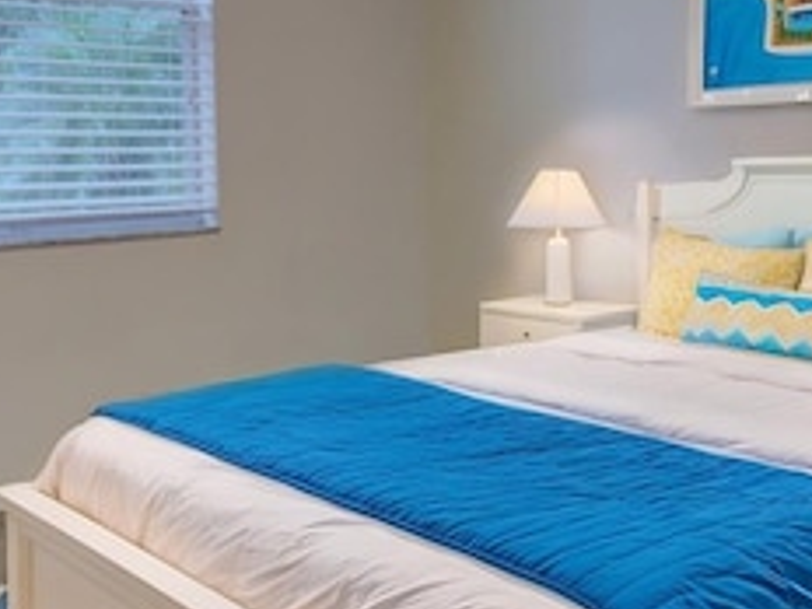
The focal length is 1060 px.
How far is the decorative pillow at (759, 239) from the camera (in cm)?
322.2
